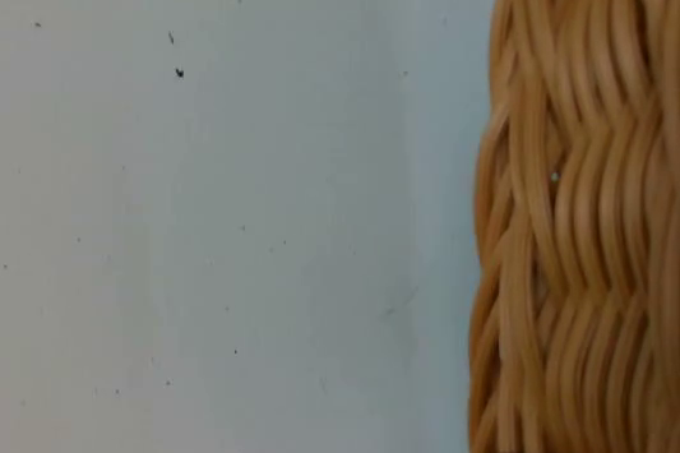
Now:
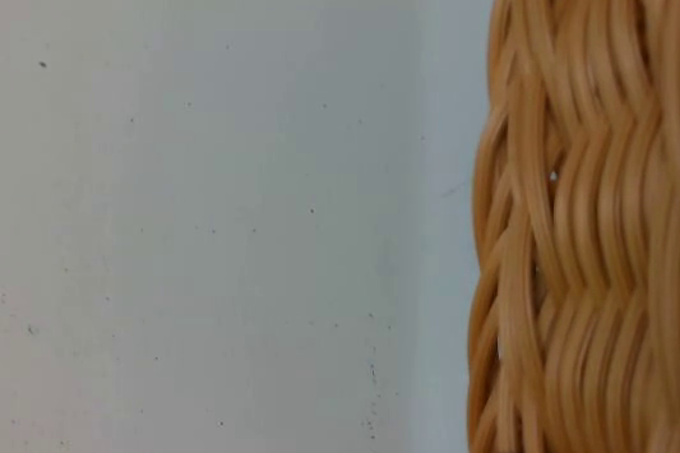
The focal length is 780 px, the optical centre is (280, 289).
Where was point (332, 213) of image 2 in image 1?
[257, 356]
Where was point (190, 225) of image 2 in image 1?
[84, 393]
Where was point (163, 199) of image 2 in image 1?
[47, 365]
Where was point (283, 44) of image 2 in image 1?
[188, 164]
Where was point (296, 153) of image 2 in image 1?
[211, 290]
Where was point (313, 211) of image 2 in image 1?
[234, 356]
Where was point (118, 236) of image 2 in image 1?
out of view
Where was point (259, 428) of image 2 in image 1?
out of view
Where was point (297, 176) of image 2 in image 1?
[214, 317]
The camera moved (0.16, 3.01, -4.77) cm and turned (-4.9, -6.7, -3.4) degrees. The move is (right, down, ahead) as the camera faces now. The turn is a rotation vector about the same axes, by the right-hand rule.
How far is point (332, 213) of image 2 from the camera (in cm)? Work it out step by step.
Same point in image 1: (257, 356)
Lens distortion: small
With the camera's turn undone = (257, 356) rotated by (4.9, 6.7, 3.4) degrees = (346, 290)
Shift in y = 290 - 213 = 77 px
Pixels from centre = 290 - 289 = 1 px
Depth = (focal length × move down - pixels from centre × move ahead) / shift = (780 × 3.01 - 1 × (-4.77)) / 77 = (2347.8 - (-4.77)) / 77 = 2352.57 / 77 = 30.6 cm
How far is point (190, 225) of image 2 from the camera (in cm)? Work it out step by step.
Same point in image 1: (84, 393)
Lens distortion: small
With the camera's turn undone = (84, 393) rotated by (4.9, 6.7, 3.4) degrees = (176, 315)
Shift in y = 315 - 225 = 90 px
Pixels from centre = 315 - 289 = 26 px
Depth = (focal length × move down - pixels from centre × move ahead) / shift = (780 × 3.01 - 26 × (-4.77)) / 90 = (2347.8 - (-124.02)) / 90 = 2471.82 / 90 = 27.5 cm
